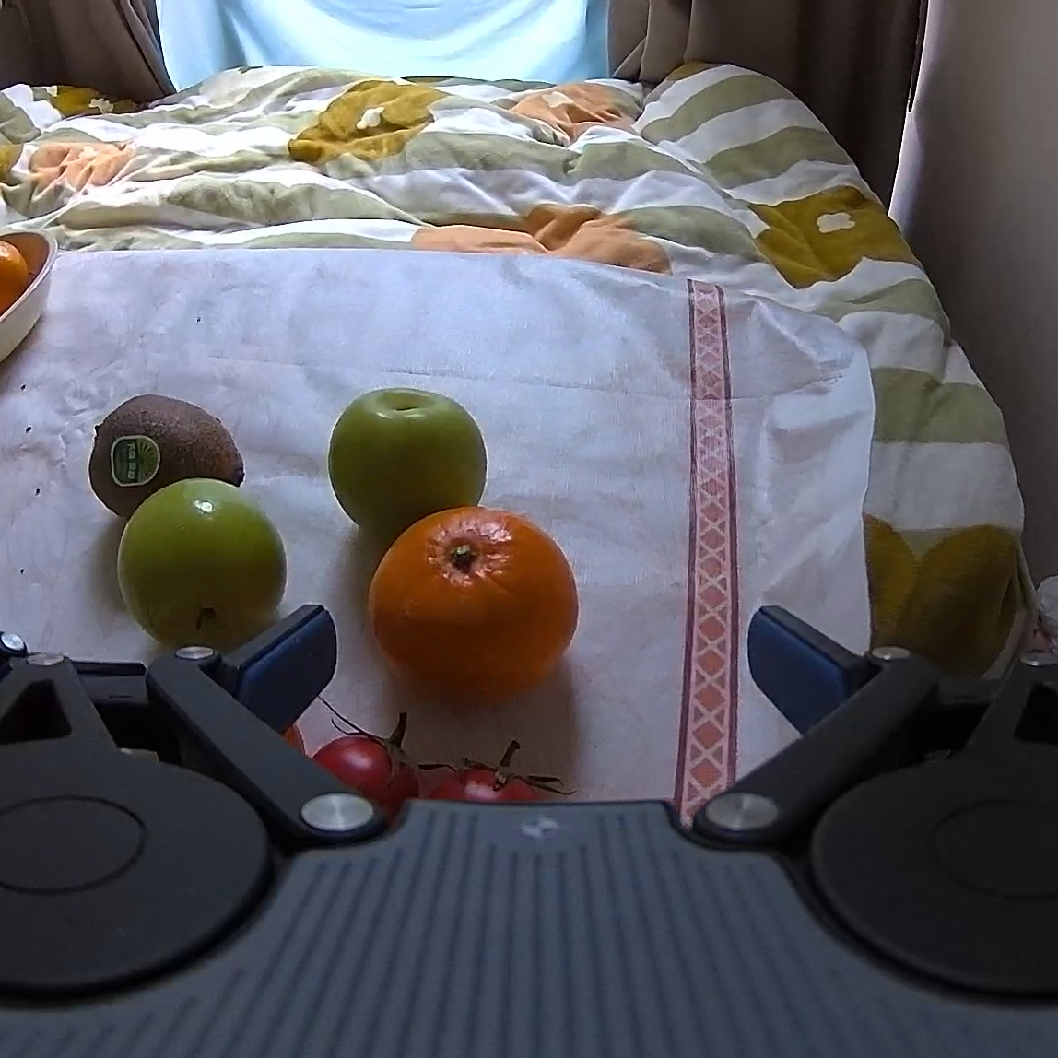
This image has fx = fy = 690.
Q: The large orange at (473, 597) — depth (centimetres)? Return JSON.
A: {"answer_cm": 17.6}
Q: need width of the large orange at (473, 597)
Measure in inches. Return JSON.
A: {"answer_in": 2.2}
